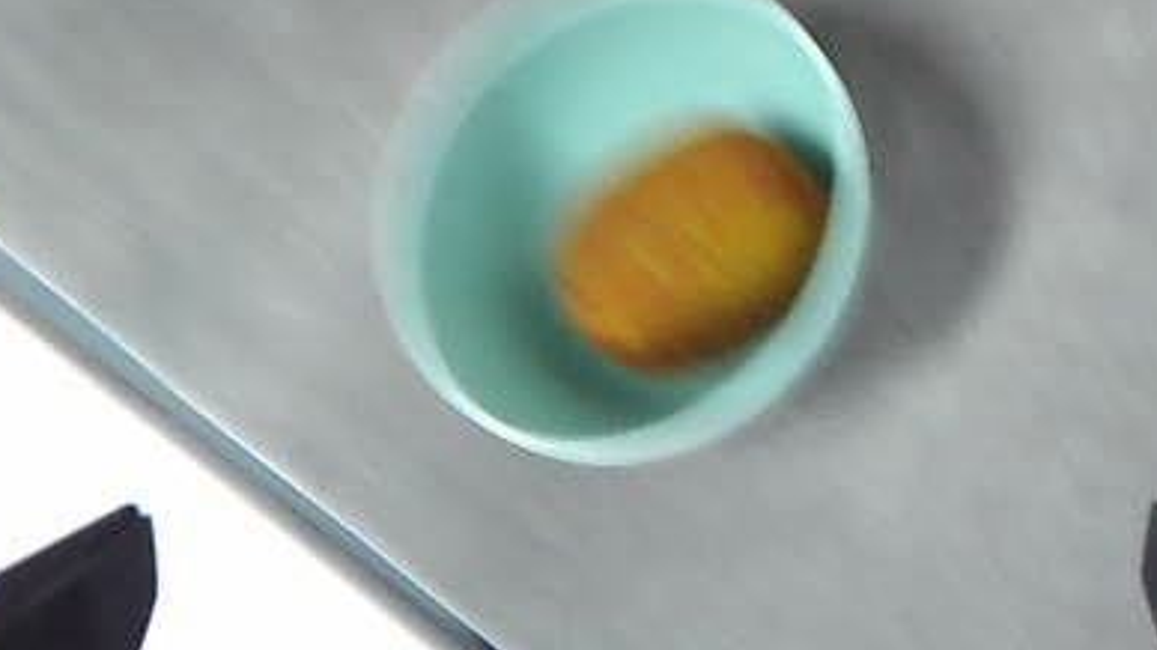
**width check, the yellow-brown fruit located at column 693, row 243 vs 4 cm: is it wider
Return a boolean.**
true

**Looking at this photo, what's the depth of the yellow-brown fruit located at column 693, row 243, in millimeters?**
311

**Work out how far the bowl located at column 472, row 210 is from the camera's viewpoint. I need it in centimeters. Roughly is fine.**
35

